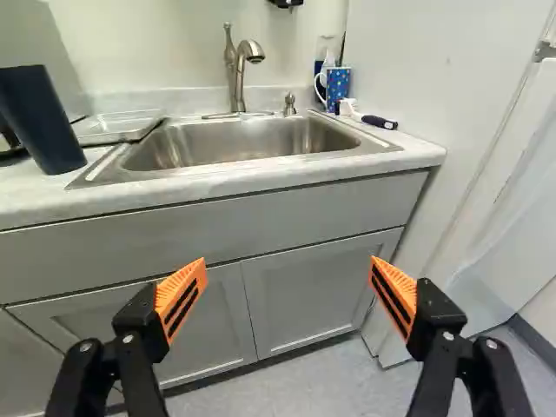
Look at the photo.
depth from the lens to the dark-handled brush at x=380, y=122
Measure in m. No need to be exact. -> 0.60 m
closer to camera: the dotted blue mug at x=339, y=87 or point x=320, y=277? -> Point x=320, y=277
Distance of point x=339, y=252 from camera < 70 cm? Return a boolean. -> True
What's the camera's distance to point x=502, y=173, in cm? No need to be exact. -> 36 cm
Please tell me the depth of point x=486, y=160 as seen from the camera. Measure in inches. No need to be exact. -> 15 in
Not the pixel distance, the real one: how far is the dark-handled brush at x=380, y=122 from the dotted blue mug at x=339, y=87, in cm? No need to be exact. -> 25 cm
